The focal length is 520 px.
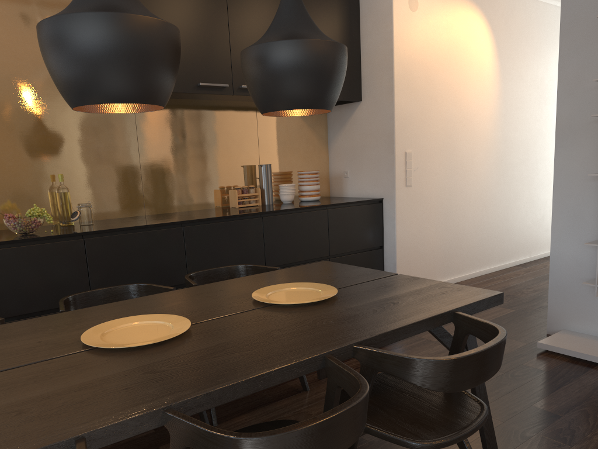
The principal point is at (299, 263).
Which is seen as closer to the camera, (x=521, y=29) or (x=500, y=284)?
(x=500, y=284)

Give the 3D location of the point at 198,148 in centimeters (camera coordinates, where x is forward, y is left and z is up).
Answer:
(415, 81, 93)

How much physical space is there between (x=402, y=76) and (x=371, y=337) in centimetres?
327

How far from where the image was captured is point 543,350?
3.22m

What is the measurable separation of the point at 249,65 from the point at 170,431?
51.6 inches

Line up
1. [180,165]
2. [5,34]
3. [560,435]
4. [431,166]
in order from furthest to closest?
[431,166] > [180,165] > [5,34] > [560,435]

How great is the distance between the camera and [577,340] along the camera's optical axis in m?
3.20

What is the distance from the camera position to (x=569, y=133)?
3.20 m

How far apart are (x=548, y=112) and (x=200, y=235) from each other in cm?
439

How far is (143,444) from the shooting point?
235 cm

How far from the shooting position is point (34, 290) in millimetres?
2895

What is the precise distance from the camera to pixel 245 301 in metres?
2.10

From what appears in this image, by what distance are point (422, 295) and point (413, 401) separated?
0.46m

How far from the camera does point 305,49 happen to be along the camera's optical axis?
1.79 metres

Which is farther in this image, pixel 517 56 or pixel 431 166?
pixel 517 56

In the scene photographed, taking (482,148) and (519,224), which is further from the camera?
(519,224)

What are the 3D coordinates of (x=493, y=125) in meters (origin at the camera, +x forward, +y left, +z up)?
(5.15, -1.94, 1.38)

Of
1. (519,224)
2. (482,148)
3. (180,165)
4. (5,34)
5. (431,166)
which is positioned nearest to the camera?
(5,34)

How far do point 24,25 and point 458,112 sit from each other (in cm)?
356

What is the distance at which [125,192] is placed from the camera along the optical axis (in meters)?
3.84

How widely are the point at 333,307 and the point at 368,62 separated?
313 centimetres

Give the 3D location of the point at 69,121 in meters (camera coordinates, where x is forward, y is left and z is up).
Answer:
(3.55, 1.57, 0.97)

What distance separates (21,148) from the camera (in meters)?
3.39
